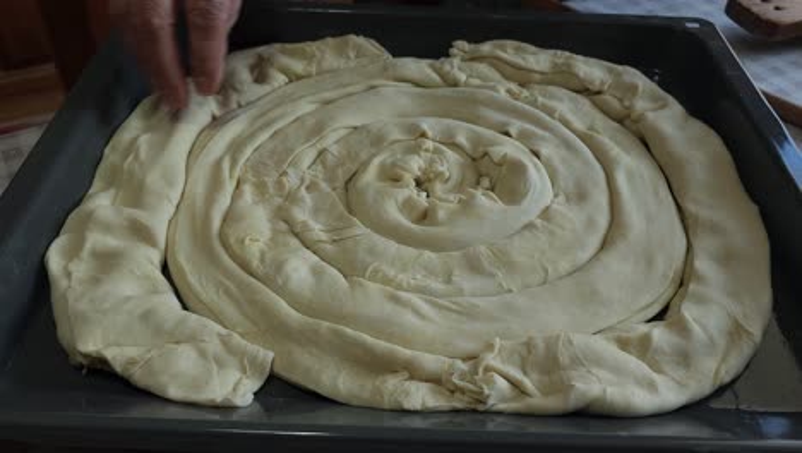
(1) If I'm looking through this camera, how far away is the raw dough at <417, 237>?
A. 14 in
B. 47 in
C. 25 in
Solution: C.
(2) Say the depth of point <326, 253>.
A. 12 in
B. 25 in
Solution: B.
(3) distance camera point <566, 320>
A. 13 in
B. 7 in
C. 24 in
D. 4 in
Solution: C.
